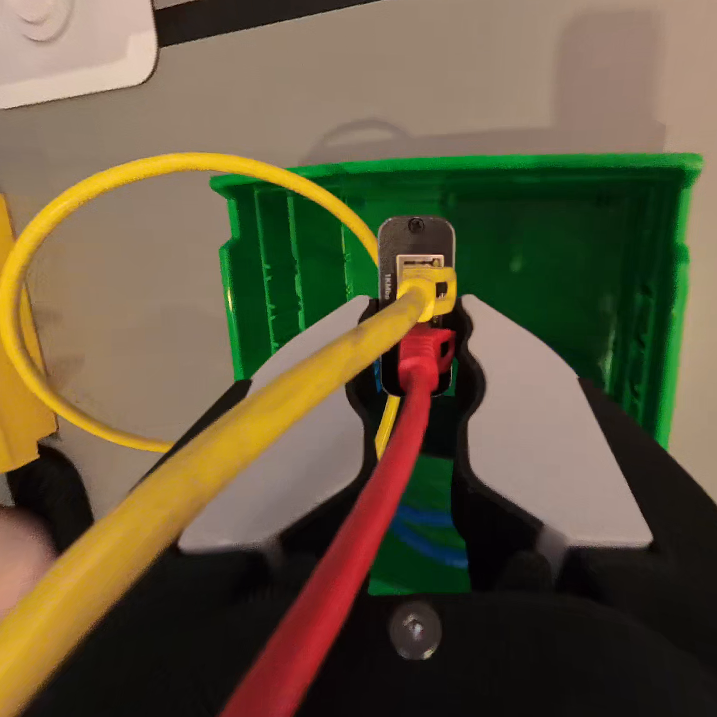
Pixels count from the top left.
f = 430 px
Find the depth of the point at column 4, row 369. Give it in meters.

Roughly 0.510 m.

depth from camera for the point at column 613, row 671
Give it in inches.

1.8 in, roughly.

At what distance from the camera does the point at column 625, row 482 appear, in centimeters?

It's 6.7 cm away.

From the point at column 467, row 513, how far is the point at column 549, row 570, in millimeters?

17 mm

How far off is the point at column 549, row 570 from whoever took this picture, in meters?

I'd estimate 0.058 m.

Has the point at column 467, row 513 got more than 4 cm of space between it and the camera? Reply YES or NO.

YES

